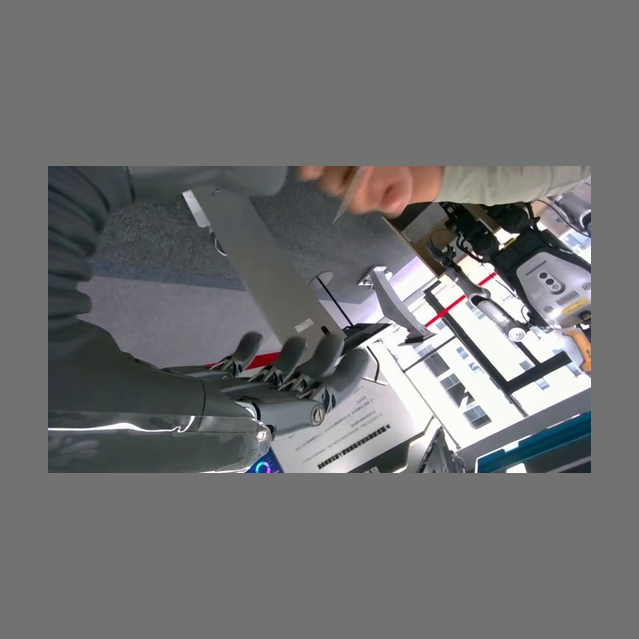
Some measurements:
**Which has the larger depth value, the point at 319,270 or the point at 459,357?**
the point at 459,357

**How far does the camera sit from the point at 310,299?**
approx. 1.01 meters

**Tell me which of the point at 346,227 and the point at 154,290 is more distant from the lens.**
the point at 346,227

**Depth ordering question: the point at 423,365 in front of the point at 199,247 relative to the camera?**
no

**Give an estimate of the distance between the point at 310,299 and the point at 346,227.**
approx. 1.56 meters

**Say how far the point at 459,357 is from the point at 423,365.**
approx. 0.77 meters

